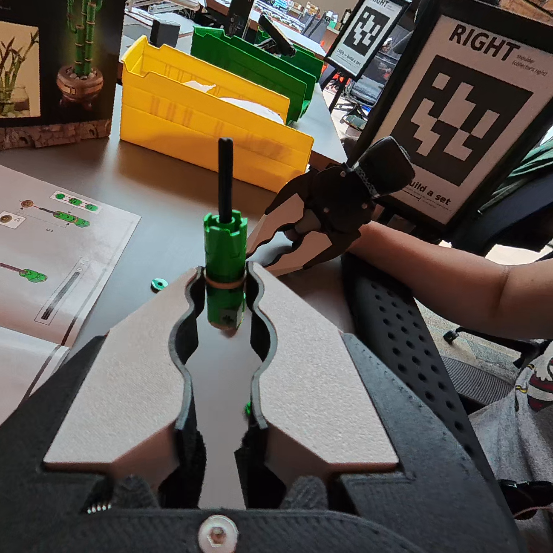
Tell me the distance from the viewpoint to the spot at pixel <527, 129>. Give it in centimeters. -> around 59.9 cm
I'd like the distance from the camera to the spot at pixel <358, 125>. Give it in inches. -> around 180.5 in
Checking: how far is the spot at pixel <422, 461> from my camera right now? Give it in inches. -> around 2.6 in
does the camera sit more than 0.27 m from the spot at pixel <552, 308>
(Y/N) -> Y
